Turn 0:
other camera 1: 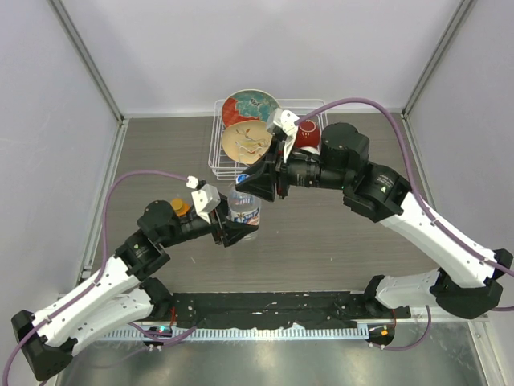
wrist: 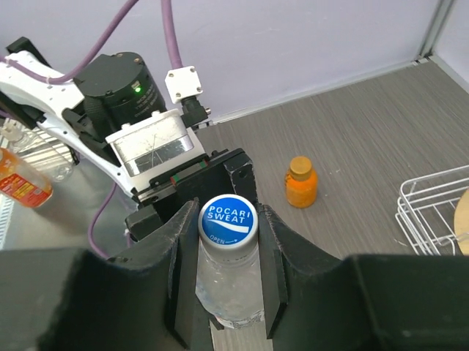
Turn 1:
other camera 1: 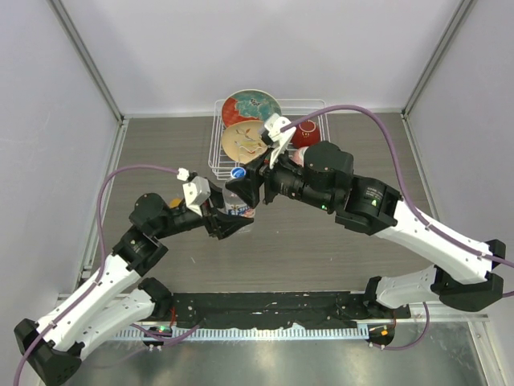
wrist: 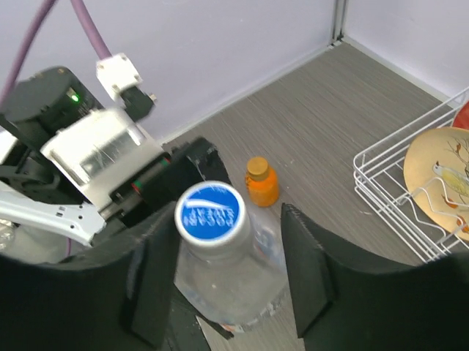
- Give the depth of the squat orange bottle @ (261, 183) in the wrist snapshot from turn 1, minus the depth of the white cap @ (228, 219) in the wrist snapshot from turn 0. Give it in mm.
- 394 millimetres
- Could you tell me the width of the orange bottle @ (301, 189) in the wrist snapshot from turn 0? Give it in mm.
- 61 millimetres
